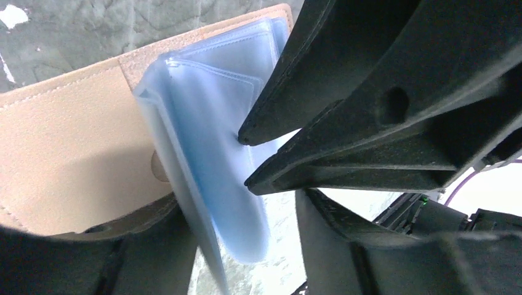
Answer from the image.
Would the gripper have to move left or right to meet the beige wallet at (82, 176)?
Left.
